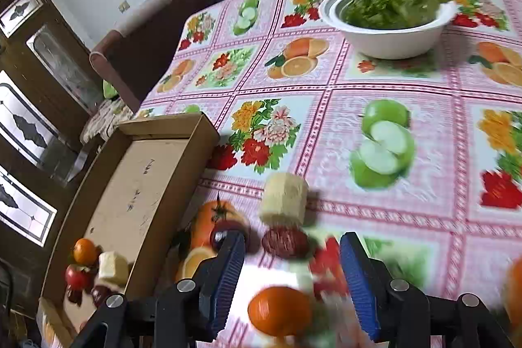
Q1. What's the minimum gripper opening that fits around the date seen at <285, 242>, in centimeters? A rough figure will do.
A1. Something like 2 centimeters.

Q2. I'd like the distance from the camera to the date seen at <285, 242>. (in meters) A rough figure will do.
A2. 0.16 meters, roughly.

